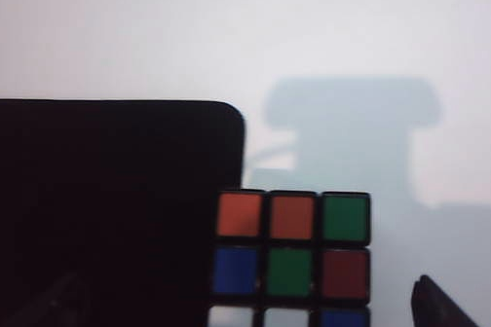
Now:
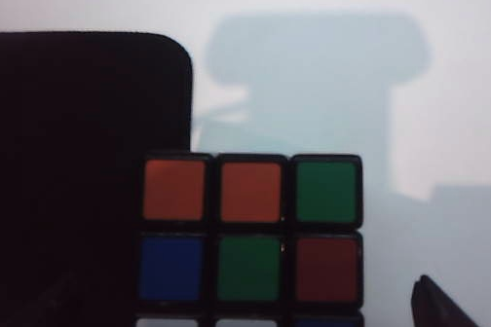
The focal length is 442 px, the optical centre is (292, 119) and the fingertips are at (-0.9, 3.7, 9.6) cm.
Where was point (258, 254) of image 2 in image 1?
[295, 262]
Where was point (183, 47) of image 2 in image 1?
[240, 112]
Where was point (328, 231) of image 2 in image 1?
[346, 247]
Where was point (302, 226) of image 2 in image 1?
[327, 242]
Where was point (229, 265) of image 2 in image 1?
[275, 269]
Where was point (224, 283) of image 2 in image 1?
[271, 282]
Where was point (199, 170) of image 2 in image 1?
[256, 201]
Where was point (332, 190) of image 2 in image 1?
[349, 217]
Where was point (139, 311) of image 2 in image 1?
[213, 301]
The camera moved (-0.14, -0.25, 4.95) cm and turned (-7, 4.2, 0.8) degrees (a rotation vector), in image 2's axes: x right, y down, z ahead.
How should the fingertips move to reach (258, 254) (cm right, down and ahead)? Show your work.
In image 1: (295, 262)
Lens distortion: small
Corrected for the turn = (295, 262) rotated by (7, -4.2, -0.8) degrees = (264, 205)
Disparity in y = 205 - 254 = -49 px
Pixels from centre = 205 - 119 = 86 px
Depth = (focal length × move down - pixels from centre × move ahead) / disparity = (442 × (-0.25) - 86 × 4.95) / (-49) = (-110.5 - 425.7) / (-49) = -536.2 / (-49) = 10.9 cm
Right of the camera = (x - centre x) × depth / focal length = (258 - 292) × 10.9 / 442 = -0.8 cm
Down from the camera = (y - centre y) × depth / focal length = (254 - 119) × 10.9 / 442 = 3.3 cm
From the fingertips = (right, down, depth) - fingertips = (-0.8, 3.3, 10.9) - (-0.9, 3.7, 9.6) = (0.1, -0.4, 1.3) cm
Between the fingers? maybe
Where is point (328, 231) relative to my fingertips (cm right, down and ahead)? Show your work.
In image 1: (346, 247)
Lens distortion: small
Corrected for the turn = (346, 247) rotated by (7, -4.2, -0.8) degrees = (314, 189)
Disparity in y = 189 - 231 = -42 px
Pixels from centre = 189 - 119 = 70 px
Depth = (focal length × move down - pixels from centre × move ahead) / disparity = (442 × (-0.25) - 70 × 4.95) / (-42) = (-110.5 - 346.5) / (-42) = -457 / (-42) = 10.9 cm
Right of the camera = (x - centre x) × depth / focal length = (328 - 292) × 10.9 / 442 = 0.9 cm
Down from the camera = (y - centre y) × depth / focal length = (231 - 119) × 10.9 / 442 = 2.8 cm
From the fingertips = (right, down, depth) - fingertips = (0.9, 2.8, 10.9) - (-0.9, 3.7, 9.6) = (1.8, -0.9, 1.3) cm
Between the fingers? no
